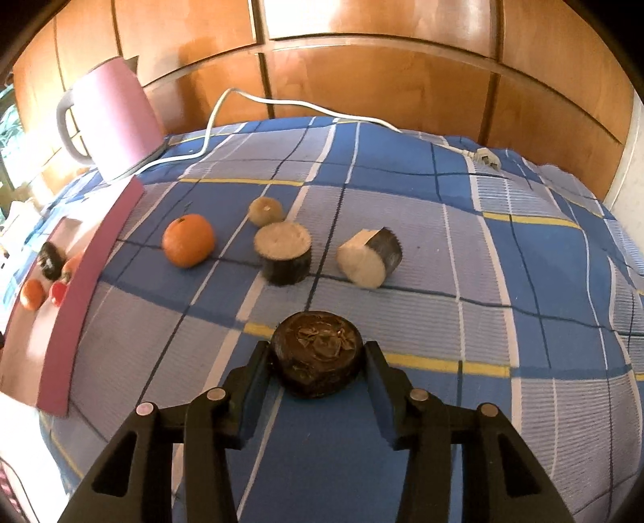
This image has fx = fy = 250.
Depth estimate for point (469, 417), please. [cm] 6.2
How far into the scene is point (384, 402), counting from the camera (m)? 0.076
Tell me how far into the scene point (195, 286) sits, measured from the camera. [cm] 16.2
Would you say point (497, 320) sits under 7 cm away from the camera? no
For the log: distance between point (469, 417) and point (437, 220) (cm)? 17.0
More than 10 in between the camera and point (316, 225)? no
